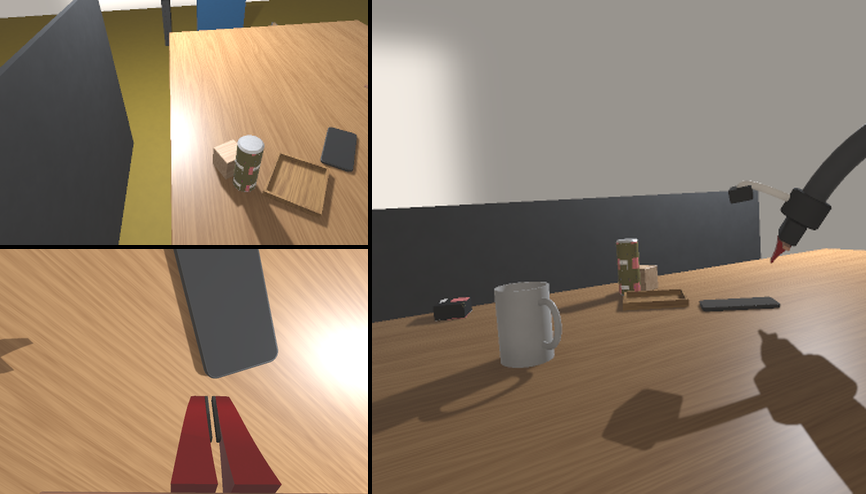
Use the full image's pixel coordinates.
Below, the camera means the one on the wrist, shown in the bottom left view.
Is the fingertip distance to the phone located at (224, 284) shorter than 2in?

no

